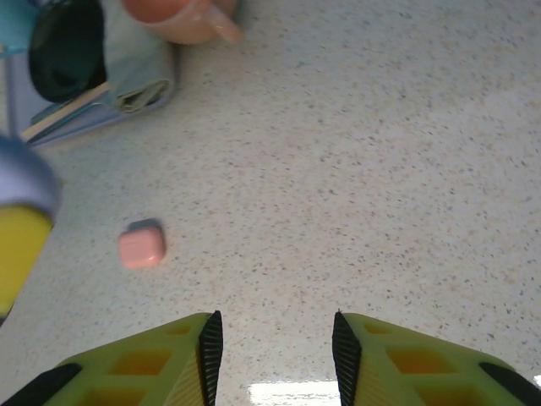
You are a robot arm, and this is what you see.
In the approach direction, what's the distance between the fingertips and the mug @ (183, 21)? About 26.7 cm
How much should the claw move across and up or down to aim at the mug @ (183, 21)? 8.2 cm left / 9.0 cm up
